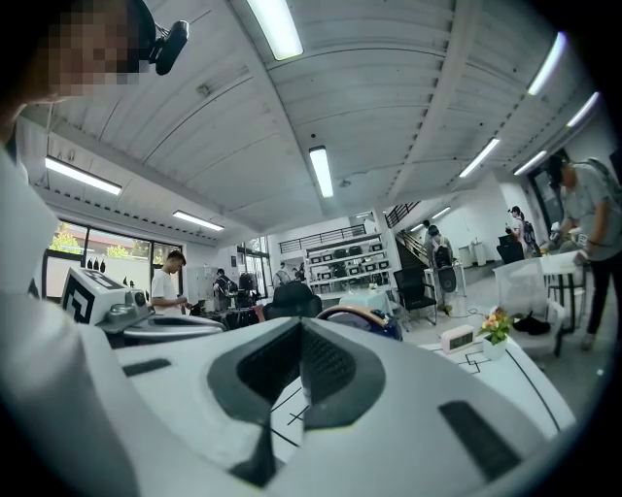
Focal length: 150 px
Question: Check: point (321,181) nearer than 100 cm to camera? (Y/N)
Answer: N

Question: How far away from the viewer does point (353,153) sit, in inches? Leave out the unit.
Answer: 78.6

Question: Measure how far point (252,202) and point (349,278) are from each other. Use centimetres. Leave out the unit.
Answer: 267.5

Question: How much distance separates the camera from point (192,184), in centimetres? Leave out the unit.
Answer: 196.4

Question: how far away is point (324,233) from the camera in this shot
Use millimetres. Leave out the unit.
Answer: 4977

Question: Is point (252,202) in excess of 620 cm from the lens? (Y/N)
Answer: N

